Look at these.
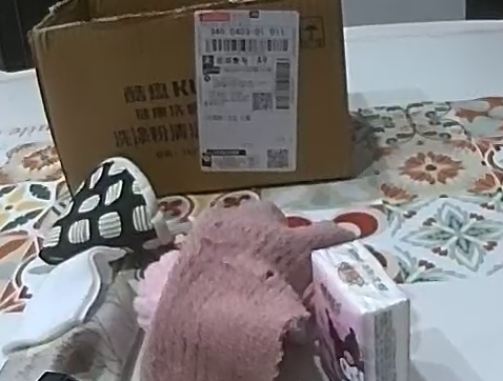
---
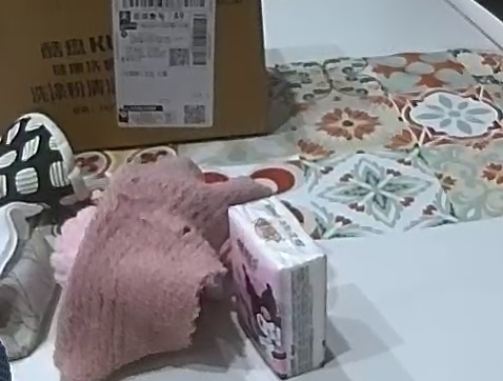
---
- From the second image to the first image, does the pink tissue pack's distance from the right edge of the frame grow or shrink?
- shrink
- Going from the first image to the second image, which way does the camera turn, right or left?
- right
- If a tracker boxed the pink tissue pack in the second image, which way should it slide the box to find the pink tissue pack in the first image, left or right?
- right
